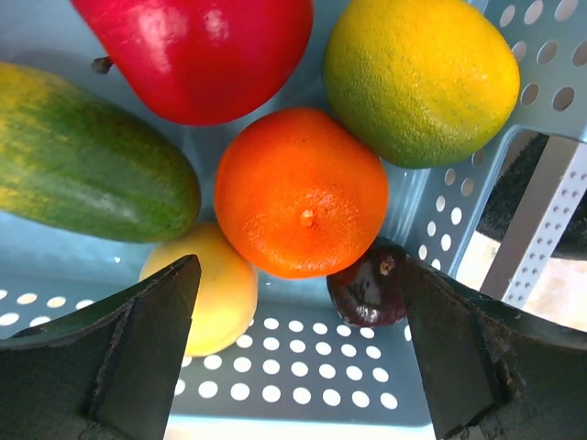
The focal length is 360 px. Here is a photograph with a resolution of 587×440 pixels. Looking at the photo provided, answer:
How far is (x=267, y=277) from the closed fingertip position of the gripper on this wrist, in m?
0.076

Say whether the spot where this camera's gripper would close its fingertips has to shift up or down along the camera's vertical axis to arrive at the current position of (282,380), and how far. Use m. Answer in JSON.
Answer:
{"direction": "down", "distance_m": 0.062}

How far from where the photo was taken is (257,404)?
0.166 m

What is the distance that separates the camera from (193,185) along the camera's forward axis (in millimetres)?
160

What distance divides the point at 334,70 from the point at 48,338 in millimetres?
118

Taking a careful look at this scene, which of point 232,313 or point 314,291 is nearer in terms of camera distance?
point 232,313

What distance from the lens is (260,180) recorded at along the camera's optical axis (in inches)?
5.35

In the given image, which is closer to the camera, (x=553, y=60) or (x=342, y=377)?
(x=553, y=60)

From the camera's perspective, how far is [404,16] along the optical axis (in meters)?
0.113

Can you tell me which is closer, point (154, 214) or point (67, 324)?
point (67, 324)

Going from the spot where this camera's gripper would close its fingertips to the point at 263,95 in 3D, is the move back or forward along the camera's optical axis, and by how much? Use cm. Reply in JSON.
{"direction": "back", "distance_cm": 2.3}

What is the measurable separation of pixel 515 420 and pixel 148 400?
0.302 ft

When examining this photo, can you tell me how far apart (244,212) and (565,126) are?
4.68 inches

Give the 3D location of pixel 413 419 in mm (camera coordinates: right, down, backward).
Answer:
(56, 97, -174)

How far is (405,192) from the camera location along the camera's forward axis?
205 millimetres

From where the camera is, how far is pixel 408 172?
0.656 feet

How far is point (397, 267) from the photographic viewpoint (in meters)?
0.182

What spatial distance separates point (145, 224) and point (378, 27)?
0.113m

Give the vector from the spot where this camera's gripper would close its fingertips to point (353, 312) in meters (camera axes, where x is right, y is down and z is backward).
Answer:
(0.027, 0.028, -0.034)

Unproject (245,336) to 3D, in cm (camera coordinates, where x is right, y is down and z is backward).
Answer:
(-2.9, 6.5, -19.9)

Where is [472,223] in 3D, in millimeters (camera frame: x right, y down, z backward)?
(80, 1, -164)

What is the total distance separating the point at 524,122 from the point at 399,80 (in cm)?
6.0

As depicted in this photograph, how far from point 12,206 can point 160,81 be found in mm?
78

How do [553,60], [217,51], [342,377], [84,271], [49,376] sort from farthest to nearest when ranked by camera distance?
[84,271]
[342,377]
[553,60]
[217,51]
[49,376]

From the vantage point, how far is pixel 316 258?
154 millimetres

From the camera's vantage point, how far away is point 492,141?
0.155 metres

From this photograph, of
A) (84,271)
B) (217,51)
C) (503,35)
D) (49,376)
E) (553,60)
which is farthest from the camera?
(84,271)
